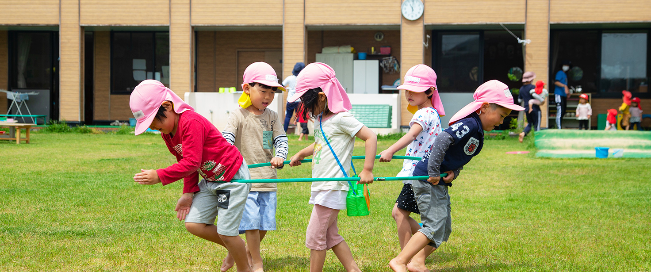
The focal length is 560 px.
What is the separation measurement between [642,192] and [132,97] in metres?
5.97

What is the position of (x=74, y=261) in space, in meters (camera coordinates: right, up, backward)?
(-1.72, -0.86, -3.87)

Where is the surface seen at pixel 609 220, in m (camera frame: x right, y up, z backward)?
(2.60, -0.77, -5.17)

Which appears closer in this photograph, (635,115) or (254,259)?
(254,259)

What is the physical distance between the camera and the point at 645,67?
17.6 m

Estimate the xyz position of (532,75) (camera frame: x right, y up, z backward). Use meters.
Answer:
(5.27, 1.53, -14.39)

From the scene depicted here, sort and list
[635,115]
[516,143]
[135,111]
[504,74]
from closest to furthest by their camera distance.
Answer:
[135,111] < [516,143] < [635,115] < [504,74]

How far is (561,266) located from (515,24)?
13.5 metres

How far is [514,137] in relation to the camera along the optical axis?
1484 cm

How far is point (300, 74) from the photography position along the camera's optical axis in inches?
134

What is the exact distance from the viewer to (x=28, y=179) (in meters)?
7.20

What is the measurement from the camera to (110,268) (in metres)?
3.73

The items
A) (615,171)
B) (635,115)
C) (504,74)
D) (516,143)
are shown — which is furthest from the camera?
(504,74)

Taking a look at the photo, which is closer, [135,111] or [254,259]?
[135,111]

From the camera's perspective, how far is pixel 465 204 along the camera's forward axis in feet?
19.3

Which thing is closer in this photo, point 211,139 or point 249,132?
point 211,139

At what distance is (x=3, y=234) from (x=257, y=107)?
2396 millimetres

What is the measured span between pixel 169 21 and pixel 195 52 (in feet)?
6.35

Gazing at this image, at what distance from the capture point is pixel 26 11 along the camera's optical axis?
17297 mm

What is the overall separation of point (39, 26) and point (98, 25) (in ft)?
8.83

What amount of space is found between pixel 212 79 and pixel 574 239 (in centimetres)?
1662

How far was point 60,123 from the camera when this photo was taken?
1716cm

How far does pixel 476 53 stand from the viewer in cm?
1745
